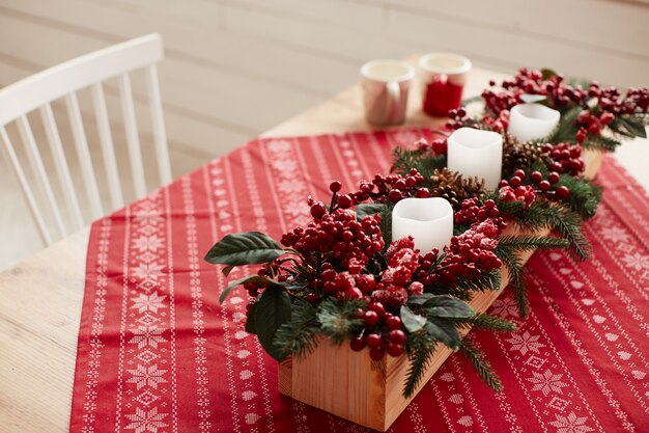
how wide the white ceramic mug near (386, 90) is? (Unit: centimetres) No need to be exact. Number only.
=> 7
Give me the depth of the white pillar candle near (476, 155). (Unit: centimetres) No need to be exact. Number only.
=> 142
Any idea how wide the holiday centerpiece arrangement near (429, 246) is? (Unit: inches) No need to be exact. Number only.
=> 11
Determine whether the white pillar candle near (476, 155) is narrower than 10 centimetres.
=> Yes.
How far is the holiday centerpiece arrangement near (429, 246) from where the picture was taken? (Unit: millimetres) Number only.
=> 1293
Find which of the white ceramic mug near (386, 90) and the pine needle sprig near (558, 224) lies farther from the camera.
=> white ceramic mug
